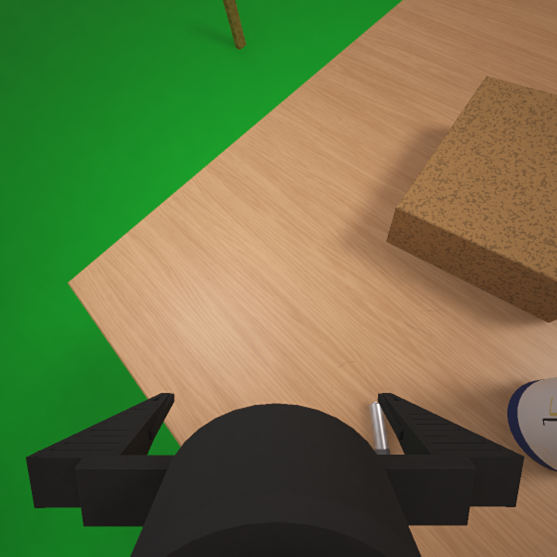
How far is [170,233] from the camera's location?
13.67 inches

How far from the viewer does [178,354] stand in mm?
294

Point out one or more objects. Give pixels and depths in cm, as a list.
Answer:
- box (491, 199): 24.0 cm
- battery (378, 429): 23.6 cm

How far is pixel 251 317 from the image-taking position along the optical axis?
0.296 metres

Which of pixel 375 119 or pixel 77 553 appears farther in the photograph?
pixel 77 553

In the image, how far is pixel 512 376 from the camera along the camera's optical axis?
24.4 centimetres

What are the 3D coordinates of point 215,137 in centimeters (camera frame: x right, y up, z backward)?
(-31.4, 70.0, -161.5)

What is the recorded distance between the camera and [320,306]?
28.9 cm

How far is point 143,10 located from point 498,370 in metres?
2.895

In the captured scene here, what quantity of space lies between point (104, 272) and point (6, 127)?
2.322m

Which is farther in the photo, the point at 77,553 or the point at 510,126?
the point at 77,553

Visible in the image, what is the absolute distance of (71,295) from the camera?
1398 millimetres

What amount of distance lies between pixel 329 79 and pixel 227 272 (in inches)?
10.78

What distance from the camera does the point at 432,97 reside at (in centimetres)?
35.8

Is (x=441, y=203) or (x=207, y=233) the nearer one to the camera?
(x=441, y=203)

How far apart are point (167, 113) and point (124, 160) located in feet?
1.146

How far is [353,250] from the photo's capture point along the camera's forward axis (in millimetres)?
304

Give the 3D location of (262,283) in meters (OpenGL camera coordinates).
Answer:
(-0.016, -0.005, -0.307)
